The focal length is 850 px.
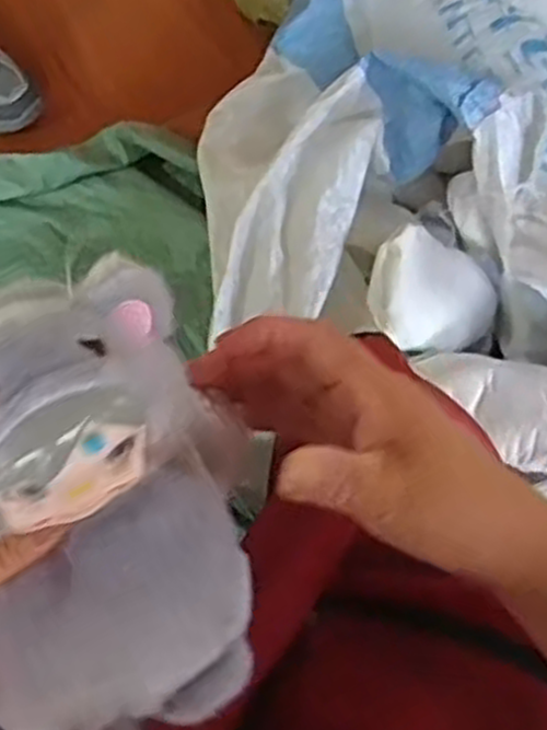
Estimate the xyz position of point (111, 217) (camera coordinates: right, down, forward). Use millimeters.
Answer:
(-194, -176, 988)

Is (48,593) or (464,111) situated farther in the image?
(464,111)

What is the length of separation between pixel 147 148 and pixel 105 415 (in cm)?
77.1

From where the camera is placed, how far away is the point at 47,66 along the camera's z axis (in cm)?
106.0

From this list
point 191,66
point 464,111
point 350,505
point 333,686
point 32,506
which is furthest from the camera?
point 191,66

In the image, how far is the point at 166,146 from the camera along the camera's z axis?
998 mm

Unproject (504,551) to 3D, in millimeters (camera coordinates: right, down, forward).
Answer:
(85, 70, 341)

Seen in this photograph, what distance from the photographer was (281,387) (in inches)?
15.22

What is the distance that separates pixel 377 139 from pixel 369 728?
0.51 meters

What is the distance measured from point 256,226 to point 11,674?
54.8cm

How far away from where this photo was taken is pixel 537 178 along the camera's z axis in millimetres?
806

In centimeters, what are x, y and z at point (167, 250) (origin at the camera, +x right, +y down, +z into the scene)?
(-12.4, -13.3, 97.2)

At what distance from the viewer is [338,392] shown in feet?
1.19

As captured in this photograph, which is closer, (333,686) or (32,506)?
(32,506)

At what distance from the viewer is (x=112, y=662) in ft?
1.01

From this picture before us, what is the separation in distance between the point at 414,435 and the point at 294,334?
63mm

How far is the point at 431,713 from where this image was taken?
44.9cm

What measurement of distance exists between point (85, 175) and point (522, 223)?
492mm

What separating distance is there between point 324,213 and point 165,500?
49.6 cm

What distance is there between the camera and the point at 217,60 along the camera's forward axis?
42.05 inches

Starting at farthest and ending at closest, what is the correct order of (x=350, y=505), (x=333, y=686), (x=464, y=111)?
(x=464, y=111)
(x=333, y=686)
(x=350, y=505)

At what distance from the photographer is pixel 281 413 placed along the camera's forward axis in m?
0.40
